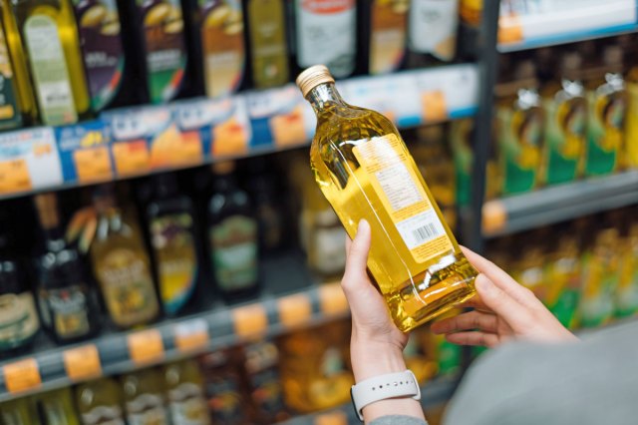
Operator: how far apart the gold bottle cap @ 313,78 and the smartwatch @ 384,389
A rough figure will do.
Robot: Around 301 mm
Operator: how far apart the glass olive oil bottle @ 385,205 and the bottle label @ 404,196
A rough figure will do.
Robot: Around 20 mm
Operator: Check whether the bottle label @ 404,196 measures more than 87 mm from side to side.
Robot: No
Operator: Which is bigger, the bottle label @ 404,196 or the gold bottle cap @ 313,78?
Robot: The bottle label
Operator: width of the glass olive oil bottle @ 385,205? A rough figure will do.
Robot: Around 90 mm
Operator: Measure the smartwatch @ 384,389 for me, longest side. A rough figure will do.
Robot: Around 64 mm
